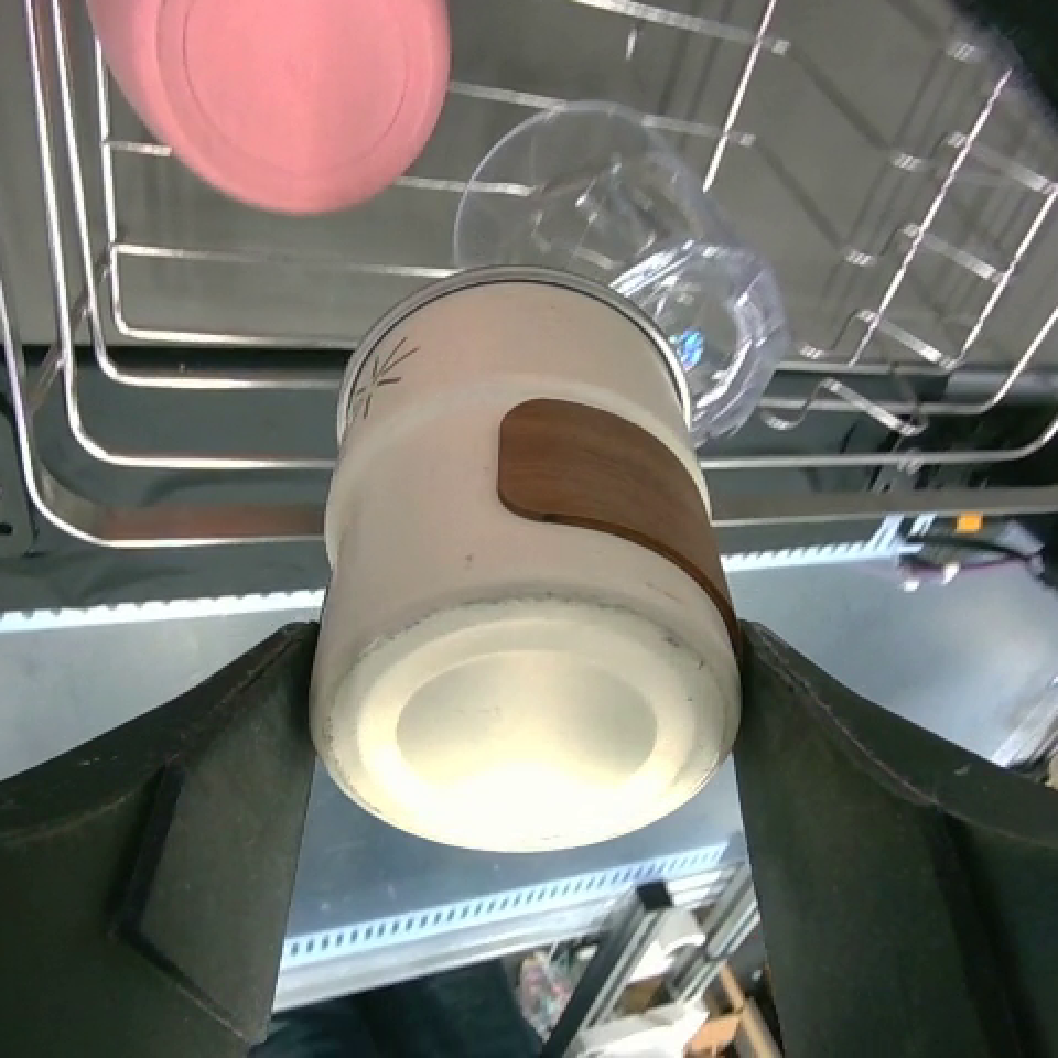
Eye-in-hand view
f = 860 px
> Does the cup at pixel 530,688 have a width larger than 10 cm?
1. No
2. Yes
1
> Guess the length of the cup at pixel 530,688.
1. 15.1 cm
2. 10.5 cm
2
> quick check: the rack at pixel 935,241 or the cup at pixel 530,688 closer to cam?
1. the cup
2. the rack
1
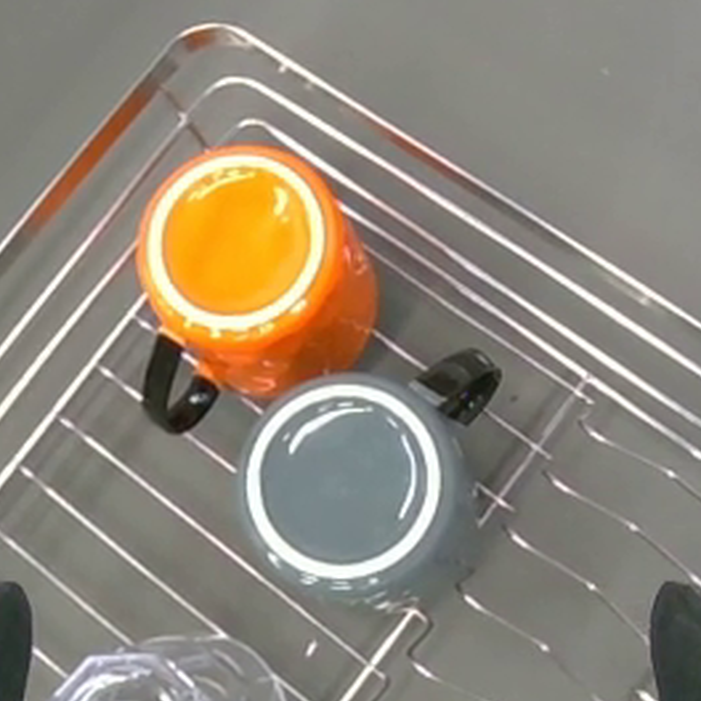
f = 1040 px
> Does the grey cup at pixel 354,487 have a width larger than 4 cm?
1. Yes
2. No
1
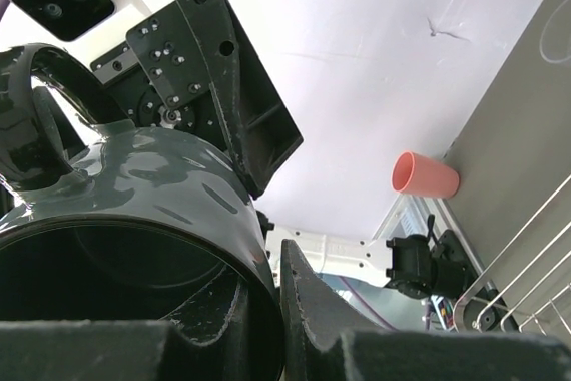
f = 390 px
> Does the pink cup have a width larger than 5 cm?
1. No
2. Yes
2
